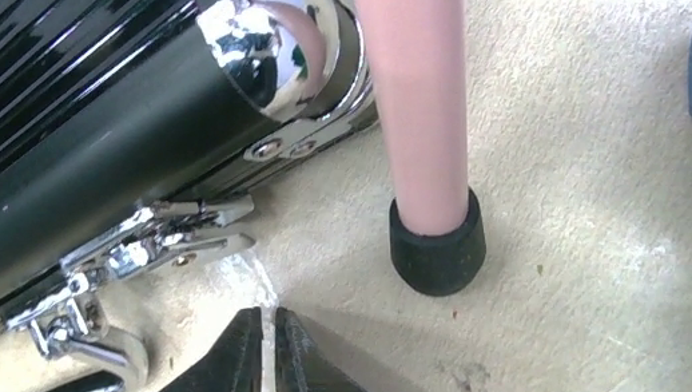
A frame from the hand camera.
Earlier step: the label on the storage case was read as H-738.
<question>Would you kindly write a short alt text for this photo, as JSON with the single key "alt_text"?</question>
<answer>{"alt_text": "A pink leg with a black rubber foot beside a black case with shiny metal fittings, on a beige surface"}</answer>
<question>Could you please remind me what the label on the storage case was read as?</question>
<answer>H-738</answer>
<question>Which is more close to camera, the spot at pixel 350,80 or the spot at pixel 627,376? Reply in plain English.</question>
<answer>Of the spot at pixel 627,376 and the spot at pixel 350,80, the one nearer the lens is the spot at pixel 350,80.</answer>
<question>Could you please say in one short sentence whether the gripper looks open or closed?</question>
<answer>The gripper looks nearly closed, with only a narrow gap between its dark fingertips.</answer>
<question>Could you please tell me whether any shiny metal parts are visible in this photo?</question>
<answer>Yes, there are.</answer>
<question>How far does the pink tripod leg @ 421,83 sit from the spot at pixel 83,91? Reply in plain English.</question>
<answer>Taking depth into account, the spot at pixel 83,91 and the pink tripod leg @ 421,83 are 5.2cm apart.</answer>
